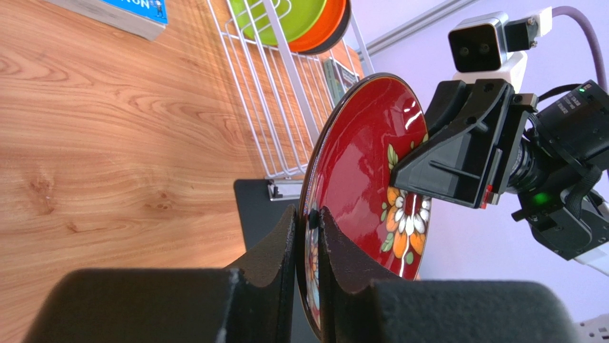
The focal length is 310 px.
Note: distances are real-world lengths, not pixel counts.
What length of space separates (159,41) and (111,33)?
5.2cm

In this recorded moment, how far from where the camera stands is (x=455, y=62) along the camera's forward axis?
282 millimetres

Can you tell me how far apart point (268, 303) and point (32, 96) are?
282 millimetres

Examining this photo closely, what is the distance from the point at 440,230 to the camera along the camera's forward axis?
2.779ft

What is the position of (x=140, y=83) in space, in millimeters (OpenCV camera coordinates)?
(-168, -91, 306)

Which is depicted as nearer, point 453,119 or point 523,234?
point 453,119

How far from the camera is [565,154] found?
26.8 centimetres

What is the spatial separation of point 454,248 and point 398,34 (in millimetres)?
625

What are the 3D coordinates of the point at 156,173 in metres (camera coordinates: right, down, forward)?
(-0.145, -0.001, 0.293)

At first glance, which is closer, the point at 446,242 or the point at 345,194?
the point at 345,194

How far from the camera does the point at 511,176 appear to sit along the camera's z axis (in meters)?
0.275

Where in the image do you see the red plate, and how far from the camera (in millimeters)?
[365,157], 184 millimeters

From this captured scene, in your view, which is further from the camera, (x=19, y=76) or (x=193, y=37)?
(x=193, y=37)

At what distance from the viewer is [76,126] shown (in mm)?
247

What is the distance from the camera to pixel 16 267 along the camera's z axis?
19.6 cm

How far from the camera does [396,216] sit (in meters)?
0.218

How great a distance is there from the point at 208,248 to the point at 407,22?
85.1 cm

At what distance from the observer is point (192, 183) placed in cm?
32.3
